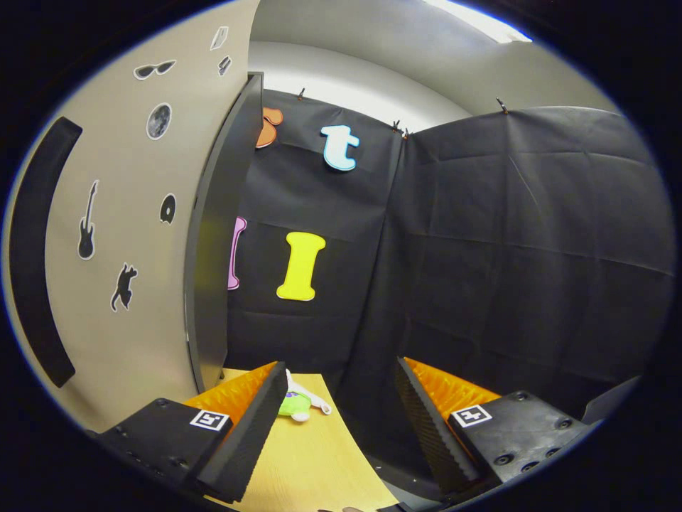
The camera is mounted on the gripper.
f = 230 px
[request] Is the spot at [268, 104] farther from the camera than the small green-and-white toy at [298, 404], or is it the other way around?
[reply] the spot at [268, 104]
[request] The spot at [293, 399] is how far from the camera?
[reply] 44.1 cm.
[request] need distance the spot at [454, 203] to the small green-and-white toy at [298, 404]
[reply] I get 85.6 cm.
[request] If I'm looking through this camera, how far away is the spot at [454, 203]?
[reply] I'd say 72.8 cm.
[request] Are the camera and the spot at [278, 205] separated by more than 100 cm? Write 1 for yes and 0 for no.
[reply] 0
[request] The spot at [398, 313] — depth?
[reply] 85.6 cm from the camera.
